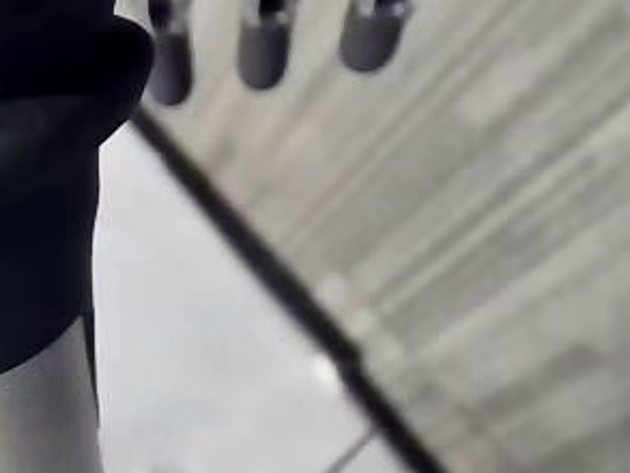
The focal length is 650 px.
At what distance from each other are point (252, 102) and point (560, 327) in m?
0.38

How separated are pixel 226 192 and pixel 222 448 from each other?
1.007 ft

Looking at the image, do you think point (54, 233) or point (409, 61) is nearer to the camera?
point (54, 233)

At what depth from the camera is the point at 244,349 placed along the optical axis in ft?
2.23

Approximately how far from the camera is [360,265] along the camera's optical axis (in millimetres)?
712

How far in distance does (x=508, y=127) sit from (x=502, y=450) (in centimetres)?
31.8

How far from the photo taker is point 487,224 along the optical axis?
2.042 ft

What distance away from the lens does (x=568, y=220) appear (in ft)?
1.92

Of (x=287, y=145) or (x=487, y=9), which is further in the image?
(x=287, y=145)

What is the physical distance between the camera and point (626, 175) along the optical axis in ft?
1.80

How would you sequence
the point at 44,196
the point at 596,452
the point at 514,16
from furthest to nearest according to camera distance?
the point at 596,452 > the point at 514,16 > the point at 44,196

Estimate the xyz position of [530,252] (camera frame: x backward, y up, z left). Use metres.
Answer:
(-0.610, -0.011, -0.185)

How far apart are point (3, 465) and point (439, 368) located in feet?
2.16

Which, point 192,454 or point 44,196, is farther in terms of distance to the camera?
point 192,454

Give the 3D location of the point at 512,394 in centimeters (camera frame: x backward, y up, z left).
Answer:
(-66.3, -14.4, -18.0)

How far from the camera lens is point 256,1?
15.1cm

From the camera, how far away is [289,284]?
0.77 metres

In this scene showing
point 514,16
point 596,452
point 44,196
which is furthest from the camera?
point 596,452

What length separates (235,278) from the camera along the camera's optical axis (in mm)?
733

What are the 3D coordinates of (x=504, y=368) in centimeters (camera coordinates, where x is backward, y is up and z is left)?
(-66.0, -12.0, -17.2)

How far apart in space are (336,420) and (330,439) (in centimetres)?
2.4

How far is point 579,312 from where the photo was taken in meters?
0.60

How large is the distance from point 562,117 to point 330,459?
0.38 meters
